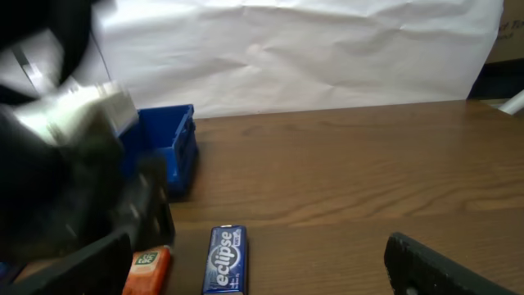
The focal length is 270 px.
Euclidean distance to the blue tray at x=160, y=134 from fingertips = 432 mm.
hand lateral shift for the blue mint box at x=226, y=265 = Left 35 mm.
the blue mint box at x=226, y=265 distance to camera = 254 mm.
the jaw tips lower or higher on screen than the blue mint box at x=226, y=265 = Higher.
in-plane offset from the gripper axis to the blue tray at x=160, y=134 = Left 188 mm, down 133 mm.
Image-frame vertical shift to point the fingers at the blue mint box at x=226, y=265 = Down.
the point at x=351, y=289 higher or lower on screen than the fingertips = Lower.
